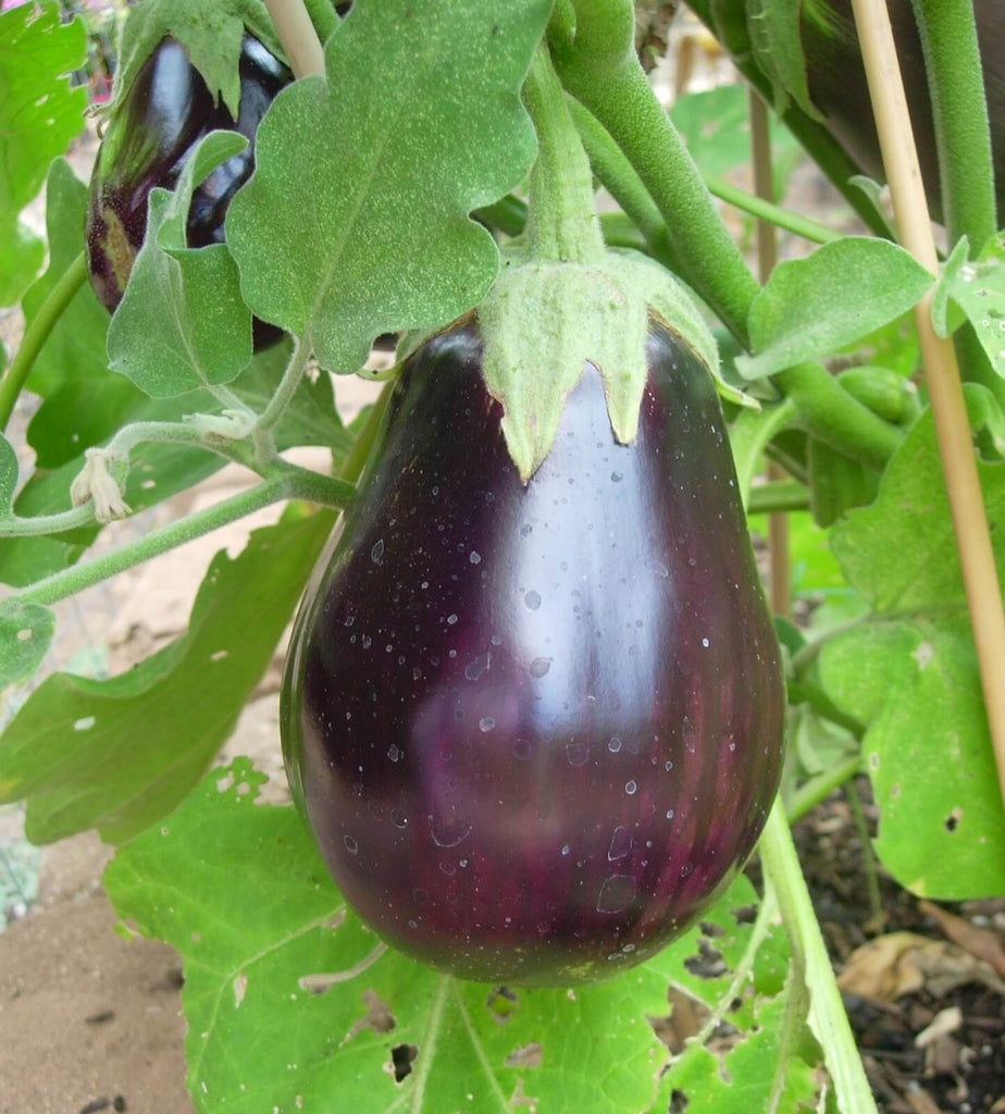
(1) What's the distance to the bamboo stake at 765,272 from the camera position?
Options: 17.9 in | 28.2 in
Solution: 28.2 in
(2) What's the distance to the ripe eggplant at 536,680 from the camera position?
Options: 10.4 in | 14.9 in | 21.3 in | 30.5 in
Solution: 14.9 in
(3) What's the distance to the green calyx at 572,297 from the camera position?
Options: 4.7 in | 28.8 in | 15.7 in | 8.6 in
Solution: 15.7 in
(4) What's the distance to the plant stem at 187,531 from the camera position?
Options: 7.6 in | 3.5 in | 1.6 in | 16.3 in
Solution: 16.3 in
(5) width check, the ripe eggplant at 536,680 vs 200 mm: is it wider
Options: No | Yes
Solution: No
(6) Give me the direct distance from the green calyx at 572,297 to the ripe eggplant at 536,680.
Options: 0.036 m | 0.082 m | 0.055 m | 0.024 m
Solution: 0.082 m
